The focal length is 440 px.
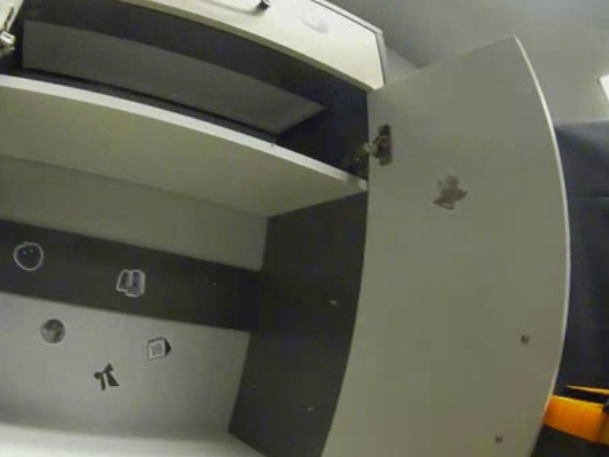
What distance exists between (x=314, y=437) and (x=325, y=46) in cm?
59.6

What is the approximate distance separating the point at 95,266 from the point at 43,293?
0.09 meters

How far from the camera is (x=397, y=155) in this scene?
1.757 feet

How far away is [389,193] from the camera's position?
53.3cm

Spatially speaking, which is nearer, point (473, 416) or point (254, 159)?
point (473, 416)

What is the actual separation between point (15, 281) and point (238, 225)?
391mm

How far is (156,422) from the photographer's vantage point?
606 millimetres

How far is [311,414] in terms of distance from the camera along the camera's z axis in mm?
526

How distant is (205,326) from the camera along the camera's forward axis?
0.68 metres

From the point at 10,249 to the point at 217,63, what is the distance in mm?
438

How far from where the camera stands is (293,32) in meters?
0.54

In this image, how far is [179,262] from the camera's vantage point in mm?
669

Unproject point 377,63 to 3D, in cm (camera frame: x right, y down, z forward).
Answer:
(13.7, -28.8, 63.1)

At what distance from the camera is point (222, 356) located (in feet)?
2.27

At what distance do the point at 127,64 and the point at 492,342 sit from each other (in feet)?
2.01

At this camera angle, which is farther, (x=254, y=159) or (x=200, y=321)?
(x=200, y=321)

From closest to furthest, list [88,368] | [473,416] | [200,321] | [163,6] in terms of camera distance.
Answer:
[473,416] < [163,6] < [88,368] < [200,321]

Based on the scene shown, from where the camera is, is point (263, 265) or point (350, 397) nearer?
point (350, 397)

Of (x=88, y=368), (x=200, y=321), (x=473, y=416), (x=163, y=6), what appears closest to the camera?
(x=473, y=416)

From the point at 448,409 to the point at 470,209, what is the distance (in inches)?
8.52

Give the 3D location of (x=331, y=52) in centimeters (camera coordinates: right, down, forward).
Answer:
(6.2, -28.1, 57.6)

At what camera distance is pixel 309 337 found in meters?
0.59

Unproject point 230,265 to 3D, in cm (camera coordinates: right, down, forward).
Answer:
(-12.7, 7.1, 72.3)
